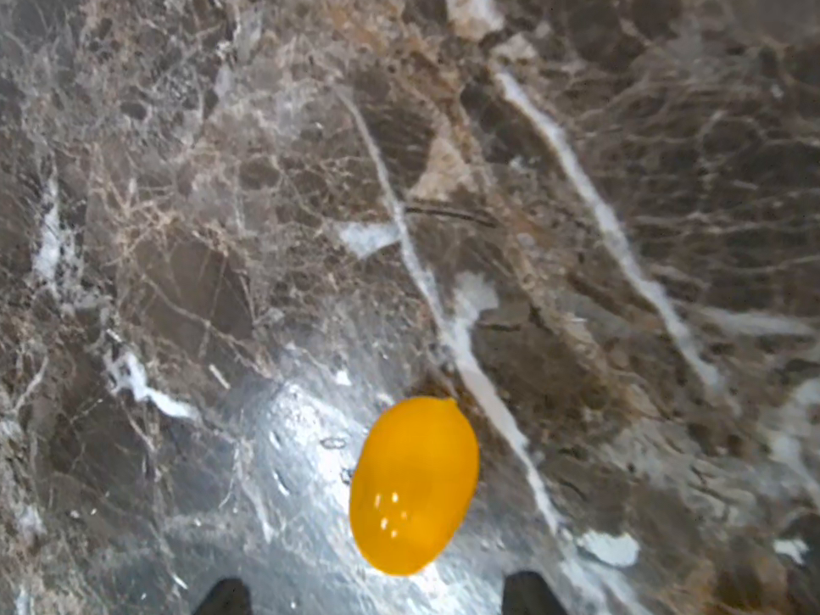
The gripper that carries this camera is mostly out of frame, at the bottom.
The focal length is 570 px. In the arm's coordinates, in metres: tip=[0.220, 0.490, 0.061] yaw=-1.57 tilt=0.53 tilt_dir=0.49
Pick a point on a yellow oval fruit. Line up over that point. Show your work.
Yellow oval fruit: pixel (414, 483)
Where the gripper would land: (403, 544)
Gap right in the picture ≈ 0.002 m
Gap up in the picture ≈ 0.012 m
Picture right, in the arm's axes = (cos(yaw), sin(yaw)) = (cos(-1.57), sin(-1.57)) = (0.001, -1.000)
Picture up, in the arm's axes = (-sin(yaw), cos(yaw)) = (1.000, 0.001)
Move = gap right · picture right + gap up · picture up = 0.002 · (0.001, -1.000) + 0.012 · (1.000, 0.001) = (0.012, -0.002) m
New position = tip + move = (0.220, 0.490) + (0.012, -0.002) = (0.232, 0.488) m
Length of the move = √(0.012² + (-0.002)²) = 0.012 m
Lined up before moving (within 0.02 m)? 0.012 < 0.02, so yes
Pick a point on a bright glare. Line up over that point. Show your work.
Bright glare: pixel (314, 428)
Where the gripper would land: (403, 544)
Gap right in the picture ≈ -0.028 m
Gap up in the picture ≈ 0.016 m
Picture right, in the arm's axes = (cos(yaw), sin(yaw)) = (cos(-1.57), sin(-1.57)) = (0.001, -1.000)
Picture up, in the arm's axes = (-sin(yaw), cos(yaw)) = (1.000, 0.001)
Move = gap right · picture right + gap up · picture up = -0.028 · (0.001, -1.000) + 0.016 · (1.000, 0.001) = (0.016, 0.028) m
New position = tip + move = (0.220, 0.490) + (0.016, 0.028) = (0.236, 0.518) m
Length of the move = √(0.016² + 0.028²) = 0.032 m
Lined up before moving (within 0.02 m)? 0.032 ≥ 0.02, so no
